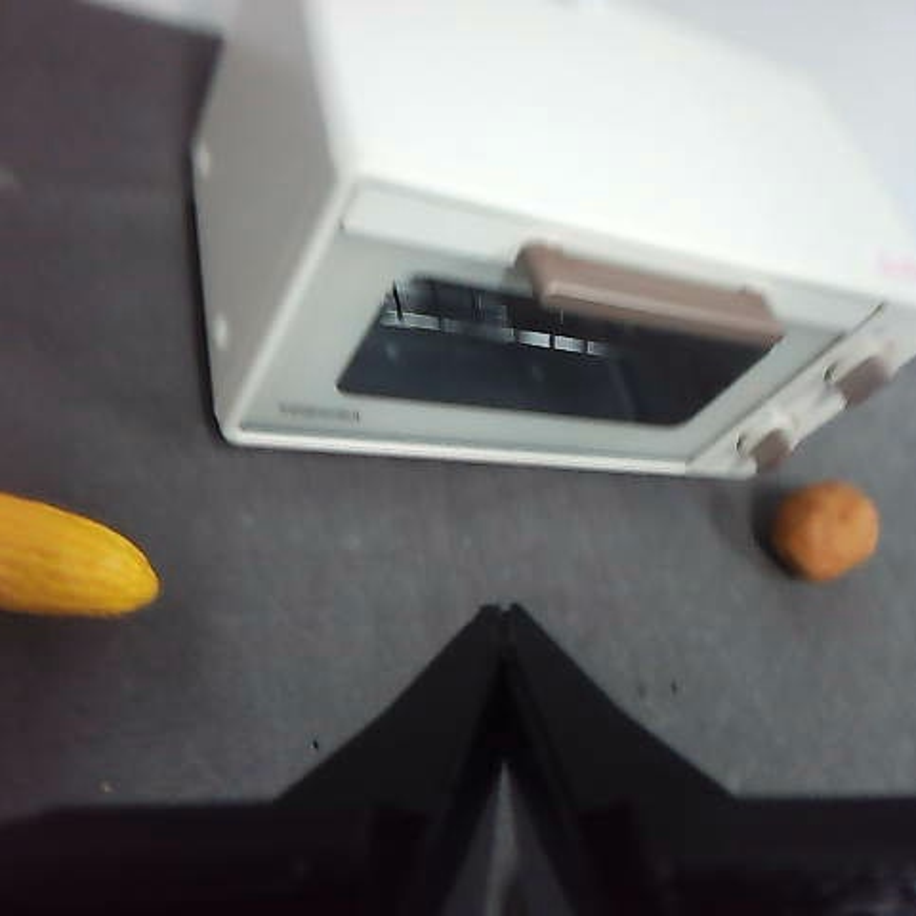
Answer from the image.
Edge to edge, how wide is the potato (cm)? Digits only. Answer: 7.4
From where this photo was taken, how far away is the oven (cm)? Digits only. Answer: 34.6
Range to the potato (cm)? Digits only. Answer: 57.1
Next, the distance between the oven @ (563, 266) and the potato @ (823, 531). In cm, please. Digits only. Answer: 31.8
